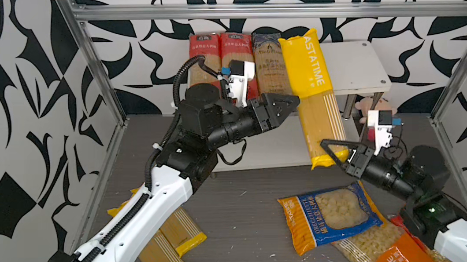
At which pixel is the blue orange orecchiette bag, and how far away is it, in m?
(314, 219), 0.915 m
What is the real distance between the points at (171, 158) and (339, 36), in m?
0.742
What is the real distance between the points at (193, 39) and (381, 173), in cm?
61.2
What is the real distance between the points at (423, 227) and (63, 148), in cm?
93.4
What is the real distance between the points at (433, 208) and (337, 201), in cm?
40.0
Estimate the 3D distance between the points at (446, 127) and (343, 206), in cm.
61.5
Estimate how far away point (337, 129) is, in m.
0.675
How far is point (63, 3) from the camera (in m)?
0.925
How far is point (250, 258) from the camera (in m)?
0.902
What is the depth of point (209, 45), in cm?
88.0
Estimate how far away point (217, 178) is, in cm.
107.0
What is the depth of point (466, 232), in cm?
53.3
